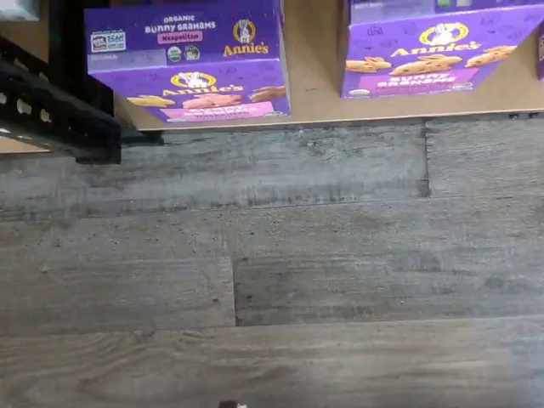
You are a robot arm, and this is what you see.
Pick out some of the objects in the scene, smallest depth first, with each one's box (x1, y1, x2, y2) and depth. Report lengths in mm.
1. purple cracker box: [85, 0, 291, 123]; 360 mm
2. purple cracker box: [341, 0, 544, 98]; 397 mm

